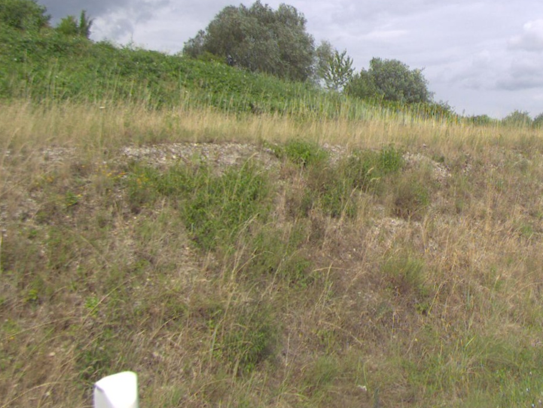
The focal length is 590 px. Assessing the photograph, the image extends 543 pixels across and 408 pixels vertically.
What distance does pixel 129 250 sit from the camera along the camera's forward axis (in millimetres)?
5976

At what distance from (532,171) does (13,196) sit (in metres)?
9.06

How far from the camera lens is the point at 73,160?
6.87 m

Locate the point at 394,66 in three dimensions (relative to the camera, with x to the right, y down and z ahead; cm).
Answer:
(1538, -1652, 7250)

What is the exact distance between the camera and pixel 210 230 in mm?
6449

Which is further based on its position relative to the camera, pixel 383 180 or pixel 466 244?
pixel 383 180

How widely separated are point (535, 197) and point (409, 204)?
3.42 m

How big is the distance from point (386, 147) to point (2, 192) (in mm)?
5395

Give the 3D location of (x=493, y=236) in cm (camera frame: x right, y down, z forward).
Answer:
(326, 47, 836)

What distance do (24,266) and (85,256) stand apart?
1.82 ft

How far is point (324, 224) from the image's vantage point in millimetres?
7166

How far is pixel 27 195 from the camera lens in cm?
625

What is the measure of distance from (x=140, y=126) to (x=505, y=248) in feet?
17.9

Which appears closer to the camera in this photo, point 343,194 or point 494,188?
point 343,194

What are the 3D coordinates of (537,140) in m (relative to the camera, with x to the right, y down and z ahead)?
(6.62, -1.51, 13.93)

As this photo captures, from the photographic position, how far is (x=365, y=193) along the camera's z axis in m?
8.23

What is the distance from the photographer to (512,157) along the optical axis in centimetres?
1172

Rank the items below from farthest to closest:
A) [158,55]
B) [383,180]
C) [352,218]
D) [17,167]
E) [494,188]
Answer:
[158,55]
[494,188]
[383,180]
[352,218]
[17,167]

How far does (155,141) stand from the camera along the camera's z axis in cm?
808

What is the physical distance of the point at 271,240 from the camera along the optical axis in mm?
6501

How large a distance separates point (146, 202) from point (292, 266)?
167 centimetres

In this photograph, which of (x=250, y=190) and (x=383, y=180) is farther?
(x=383, y=180)

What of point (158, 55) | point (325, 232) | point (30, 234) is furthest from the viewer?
point (158, 55)
